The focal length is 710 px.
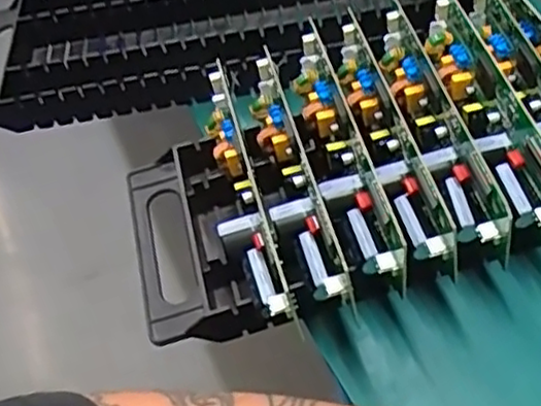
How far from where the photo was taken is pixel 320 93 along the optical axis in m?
0.469

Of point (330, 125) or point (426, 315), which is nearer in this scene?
point (426, 315)

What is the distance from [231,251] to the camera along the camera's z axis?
42.2cm

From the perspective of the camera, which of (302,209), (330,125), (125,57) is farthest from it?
(125,57)

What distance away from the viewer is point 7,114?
575 mm

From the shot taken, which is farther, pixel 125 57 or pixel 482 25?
pixel 125 57

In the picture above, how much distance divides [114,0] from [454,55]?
1.015 feet

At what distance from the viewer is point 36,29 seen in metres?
0.648

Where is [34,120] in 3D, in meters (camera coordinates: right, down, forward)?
(-0.180, -0.063, 0.585)

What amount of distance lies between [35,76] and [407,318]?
1.181 ft

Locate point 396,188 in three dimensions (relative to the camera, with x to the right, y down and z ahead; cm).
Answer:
(7.5, -0.9, 41.7)

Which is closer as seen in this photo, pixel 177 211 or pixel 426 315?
pixel 426 315

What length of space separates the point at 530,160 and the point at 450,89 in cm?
9.3

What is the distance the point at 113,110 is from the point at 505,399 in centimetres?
36.0

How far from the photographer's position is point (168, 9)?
63.1cm

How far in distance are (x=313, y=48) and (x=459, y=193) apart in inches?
5.81

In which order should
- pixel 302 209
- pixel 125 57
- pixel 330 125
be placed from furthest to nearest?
1. pixel 125 57
2. pixel 330 125
3. pixel 302 209

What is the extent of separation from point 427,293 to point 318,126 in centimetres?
13.0

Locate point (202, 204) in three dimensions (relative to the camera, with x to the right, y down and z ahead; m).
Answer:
(-0.045, 0.002, 0.492)

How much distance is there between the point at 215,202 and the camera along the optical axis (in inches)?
19.43

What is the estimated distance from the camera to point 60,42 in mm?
659

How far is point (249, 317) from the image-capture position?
1.364ft

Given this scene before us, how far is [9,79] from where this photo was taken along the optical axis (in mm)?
590
